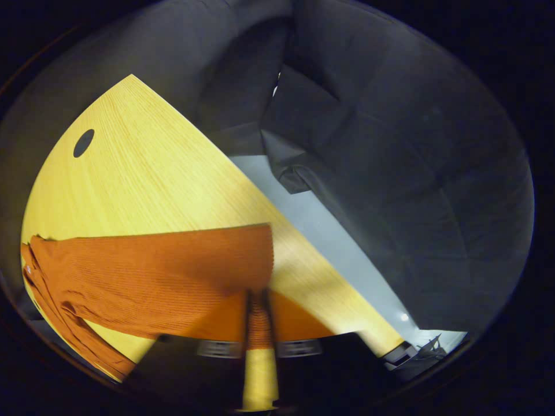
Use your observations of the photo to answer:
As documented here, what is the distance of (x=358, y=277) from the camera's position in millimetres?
1205

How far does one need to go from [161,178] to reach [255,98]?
629 mm

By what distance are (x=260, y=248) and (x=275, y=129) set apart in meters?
0.81

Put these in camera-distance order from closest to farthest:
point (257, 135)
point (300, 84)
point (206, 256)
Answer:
point (206, 256) < point (300, 84) < point (257, 135)

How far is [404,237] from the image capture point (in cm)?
61.8

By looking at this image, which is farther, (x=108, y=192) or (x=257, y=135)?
(x=257, y=135)

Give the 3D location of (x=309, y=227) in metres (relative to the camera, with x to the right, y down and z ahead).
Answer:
(0.218, 0.146, 1.229)

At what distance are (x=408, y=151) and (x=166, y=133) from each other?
21.10 inches

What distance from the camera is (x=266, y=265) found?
0.485 feet

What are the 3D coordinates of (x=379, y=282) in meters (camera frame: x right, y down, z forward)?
(0.821, 0.646, 1.196)

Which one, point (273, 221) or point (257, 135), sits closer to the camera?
point (273, 221)

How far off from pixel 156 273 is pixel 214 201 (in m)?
0.10

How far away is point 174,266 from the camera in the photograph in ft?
0.46

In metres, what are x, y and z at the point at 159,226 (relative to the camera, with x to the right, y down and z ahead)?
(-0.110, 0.020, 0.148)

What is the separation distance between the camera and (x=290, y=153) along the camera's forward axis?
902mm

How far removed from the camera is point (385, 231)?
2.303 feet

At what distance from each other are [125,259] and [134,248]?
21 millimetres

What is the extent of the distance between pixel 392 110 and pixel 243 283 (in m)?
0.50

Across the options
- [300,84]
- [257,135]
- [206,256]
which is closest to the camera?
[206,256]

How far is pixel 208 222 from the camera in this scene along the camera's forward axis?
6.00 inches

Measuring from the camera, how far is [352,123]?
47.4 cm

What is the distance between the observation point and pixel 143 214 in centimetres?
14.8

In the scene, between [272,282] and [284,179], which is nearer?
[272,282]
